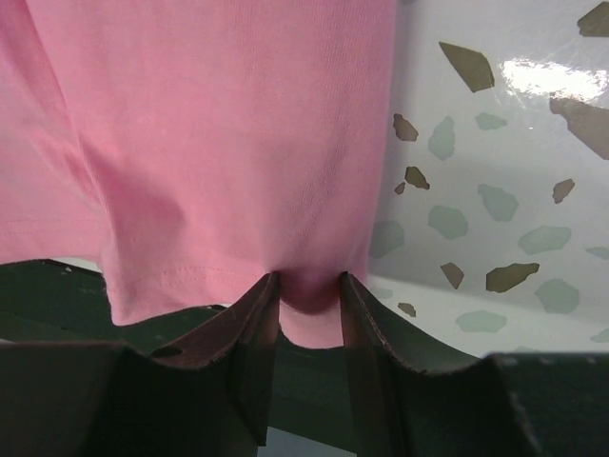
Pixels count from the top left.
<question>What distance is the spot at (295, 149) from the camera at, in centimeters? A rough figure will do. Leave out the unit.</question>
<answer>12</answer>
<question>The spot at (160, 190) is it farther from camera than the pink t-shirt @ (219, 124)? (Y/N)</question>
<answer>Y.</answer>
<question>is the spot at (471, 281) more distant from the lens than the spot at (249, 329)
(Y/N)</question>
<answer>Y.</answer>
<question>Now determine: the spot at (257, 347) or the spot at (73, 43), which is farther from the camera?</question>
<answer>spot at (73, 43)</answer>
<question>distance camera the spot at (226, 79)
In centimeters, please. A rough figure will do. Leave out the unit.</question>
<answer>11</answer>
